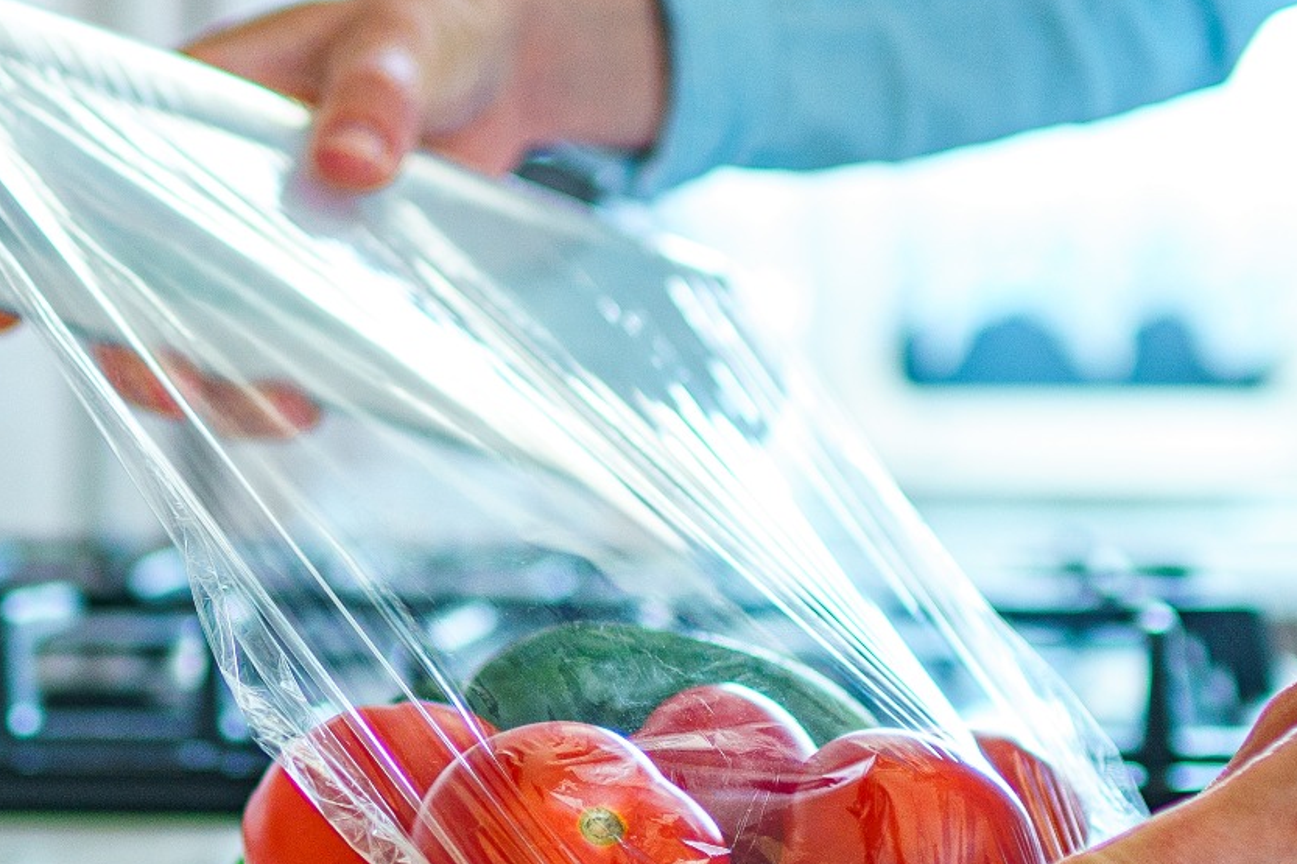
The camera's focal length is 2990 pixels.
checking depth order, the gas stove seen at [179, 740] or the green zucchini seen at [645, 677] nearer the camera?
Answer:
the green zucchini
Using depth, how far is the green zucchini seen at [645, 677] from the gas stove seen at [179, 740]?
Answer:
376 mm
